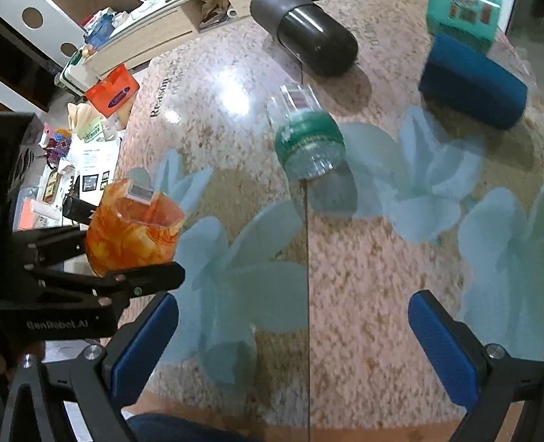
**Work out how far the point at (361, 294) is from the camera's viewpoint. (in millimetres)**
about 239 millimetres

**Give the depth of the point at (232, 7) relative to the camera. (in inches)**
about 57.6 inches

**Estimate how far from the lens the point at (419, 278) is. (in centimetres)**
about 22.3 centimetres

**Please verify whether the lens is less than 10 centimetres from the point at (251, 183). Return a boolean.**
false

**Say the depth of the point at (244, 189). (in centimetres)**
about 31.0 centimetres

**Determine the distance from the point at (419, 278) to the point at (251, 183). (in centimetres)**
about 20.4 centimetres

